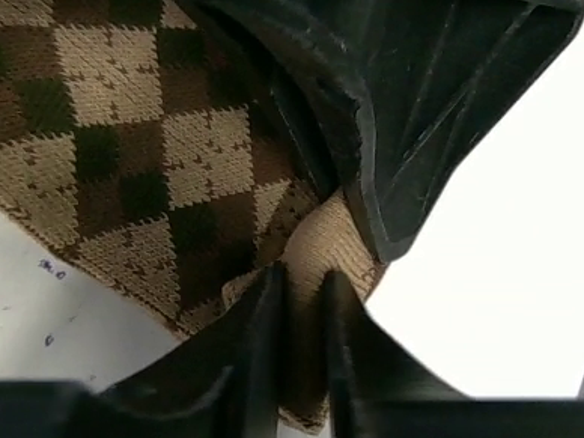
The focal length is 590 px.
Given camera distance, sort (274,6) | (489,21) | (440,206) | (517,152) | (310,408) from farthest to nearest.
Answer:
1. (517,152)
2. (440,206)
3. (310,408)
4. (489,21)
5. (274,6)

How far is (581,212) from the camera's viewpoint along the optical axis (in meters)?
0.241

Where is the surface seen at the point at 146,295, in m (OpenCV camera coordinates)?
(-0.035, 0.019, 0.145)

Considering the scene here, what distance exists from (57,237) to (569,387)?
7.54 inches

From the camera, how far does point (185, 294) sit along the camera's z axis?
150 mm

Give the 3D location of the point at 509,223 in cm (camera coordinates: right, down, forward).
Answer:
(8.2, 0.2, 21.9)

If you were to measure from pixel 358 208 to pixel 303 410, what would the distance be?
0.160 feet

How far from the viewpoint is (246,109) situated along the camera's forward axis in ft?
0.534

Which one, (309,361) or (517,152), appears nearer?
(309,361)

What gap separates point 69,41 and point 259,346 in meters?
0.094

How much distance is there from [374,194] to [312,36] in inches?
2.20

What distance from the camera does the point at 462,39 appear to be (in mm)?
106

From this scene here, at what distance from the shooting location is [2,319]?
13.4 cm

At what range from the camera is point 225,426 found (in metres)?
0.069

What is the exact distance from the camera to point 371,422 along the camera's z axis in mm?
38

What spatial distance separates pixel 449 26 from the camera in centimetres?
10.3

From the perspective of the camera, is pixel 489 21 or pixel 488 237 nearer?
pixel 489 21

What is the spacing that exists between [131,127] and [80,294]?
0.042 meters

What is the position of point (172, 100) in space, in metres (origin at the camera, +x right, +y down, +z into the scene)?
(-0.031, -0.031, 0.154)

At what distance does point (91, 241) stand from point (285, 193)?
0.052 m

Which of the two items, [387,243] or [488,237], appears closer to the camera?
[387,243]

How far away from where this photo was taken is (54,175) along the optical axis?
140 millimetres

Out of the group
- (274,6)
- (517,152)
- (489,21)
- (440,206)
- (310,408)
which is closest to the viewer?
(274,6)
